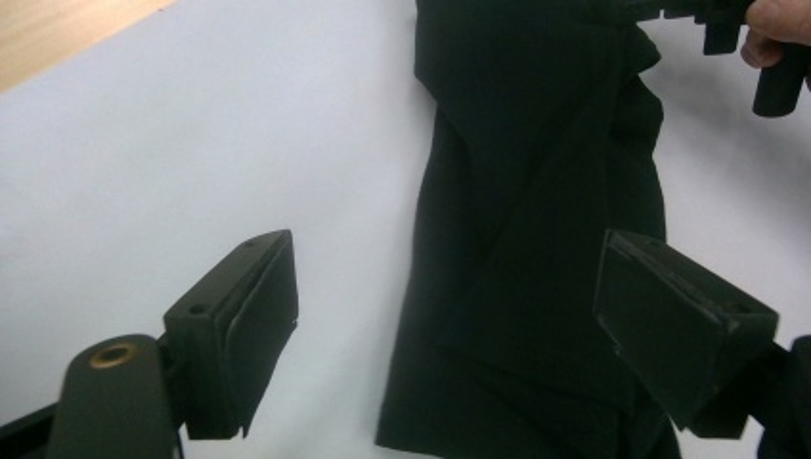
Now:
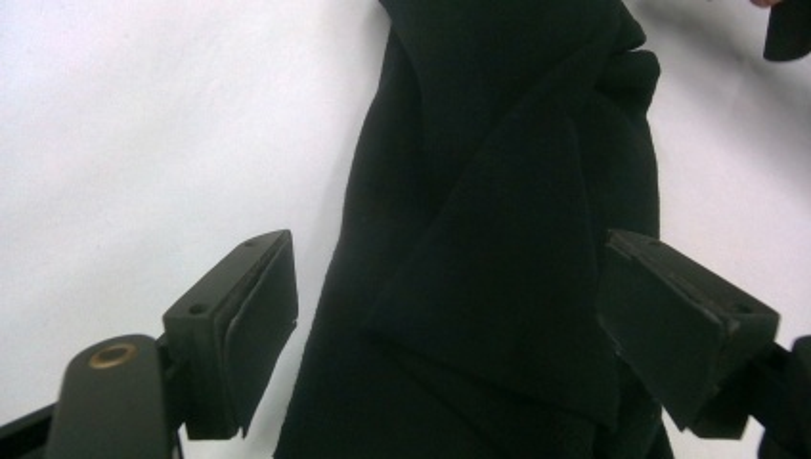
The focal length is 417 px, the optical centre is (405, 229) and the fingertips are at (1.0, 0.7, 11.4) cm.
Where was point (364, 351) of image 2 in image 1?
[440, 364]
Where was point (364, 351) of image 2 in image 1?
[440, 364]
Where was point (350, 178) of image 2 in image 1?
[416, 224]
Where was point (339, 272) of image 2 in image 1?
[410, 298]
